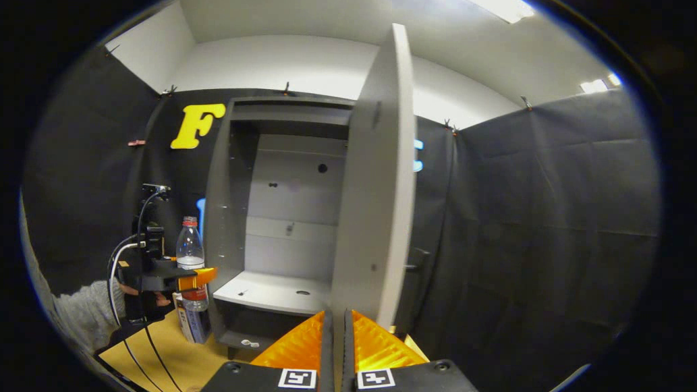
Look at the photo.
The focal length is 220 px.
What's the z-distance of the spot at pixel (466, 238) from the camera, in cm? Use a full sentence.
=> Measured from the camera, the spot at pixel (466, 238) is 96.8 cm away.
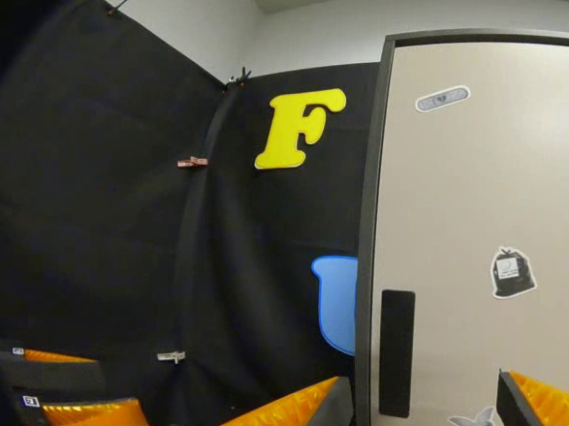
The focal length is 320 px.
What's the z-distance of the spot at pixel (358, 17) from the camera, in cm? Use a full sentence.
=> Measured from the camera, the spot at pixel (358, 17) is 111.1 cm away.
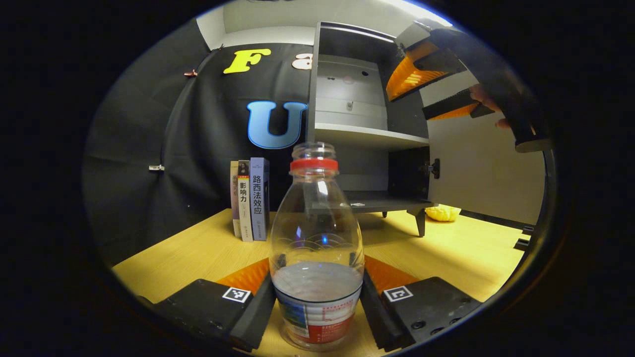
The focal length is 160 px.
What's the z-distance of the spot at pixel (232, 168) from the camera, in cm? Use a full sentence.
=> Measured from the camera, the spot at pixel (232, 168) is 39.2 cm away.
